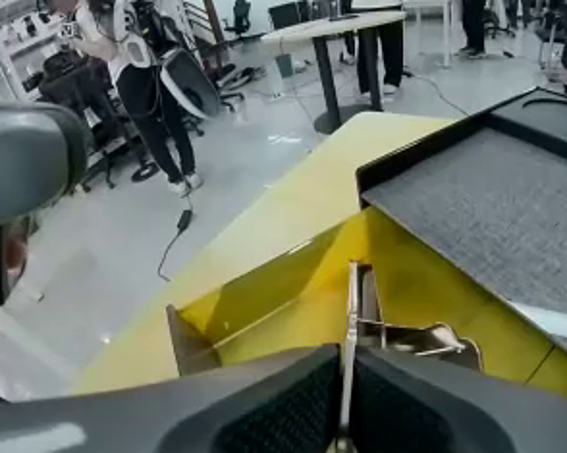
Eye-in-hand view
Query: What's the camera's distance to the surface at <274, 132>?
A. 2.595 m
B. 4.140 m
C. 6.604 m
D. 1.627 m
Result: B. 4.140 m
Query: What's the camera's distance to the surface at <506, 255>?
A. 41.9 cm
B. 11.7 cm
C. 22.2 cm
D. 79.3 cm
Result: C. 22.2 cm
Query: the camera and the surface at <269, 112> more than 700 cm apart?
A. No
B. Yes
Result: A. No
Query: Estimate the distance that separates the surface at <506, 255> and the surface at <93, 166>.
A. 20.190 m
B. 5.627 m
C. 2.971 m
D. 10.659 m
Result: B. 5.627 m
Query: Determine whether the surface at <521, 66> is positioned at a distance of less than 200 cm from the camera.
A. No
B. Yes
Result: A. No
